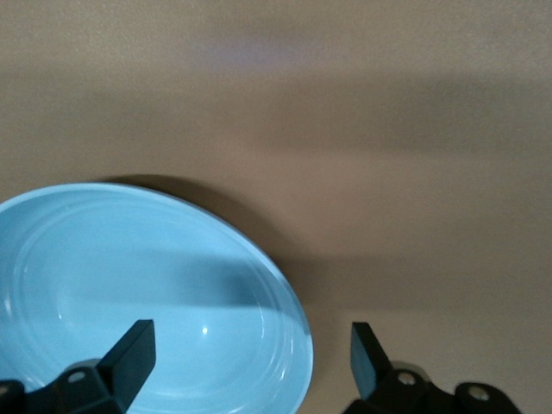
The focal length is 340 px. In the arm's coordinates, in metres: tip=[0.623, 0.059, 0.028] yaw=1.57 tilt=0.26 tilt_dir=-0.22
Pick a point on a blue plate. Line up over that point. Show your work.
Blue plate: pixel (98, 258)
Going straight down, the gripper lands at: (260, 301)
Offset right in the image ≈ -0.090 m
Offset up in the image ≈ 0.023 m
Image right, in the arm's axes = (cos(yaw), sin(yaw)) = (cos(1.57), sin(1.57)) = (0.001, 1.000)
Image up, in the arm's axes = (-sin(yaw), cos(yaw)) = (-1.000, 0.001)
Move = offset right · image right + offset up · image up = -0.090 · (0.001, 1.000) + 0.023 · (-1.000, 0.001) = (-0.023, -0.090) m
Goal = tip + move = (0.623, 0.059) + (-0.023, -0.090) = (0.600, -0.031) m
Length of the move = √((-0.023)² + (-0.090)²) = 0.093 m
Lined up to begin with (within 0.02 m)? 0.093 ≥ 0.02, so no
